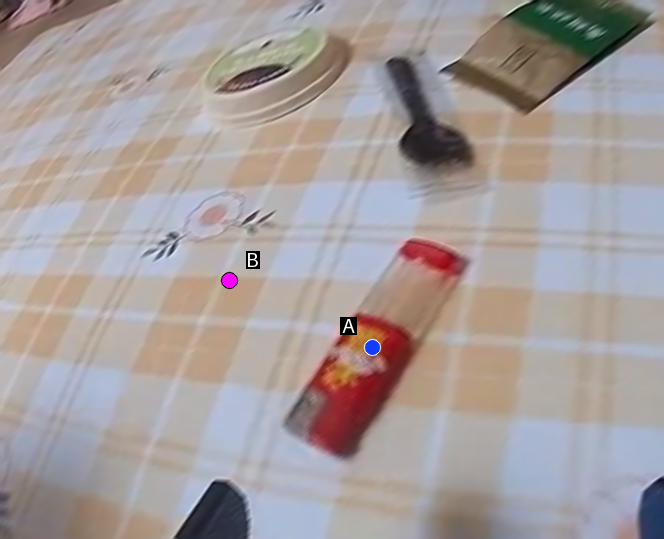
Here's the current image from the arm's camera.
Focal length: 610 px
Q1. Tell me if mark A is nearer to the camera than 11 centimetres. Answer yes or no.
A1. No

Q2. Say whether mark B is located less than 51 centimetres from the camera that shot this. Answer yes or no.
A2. Yes

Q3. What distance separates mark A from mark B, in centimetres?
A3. 8.4

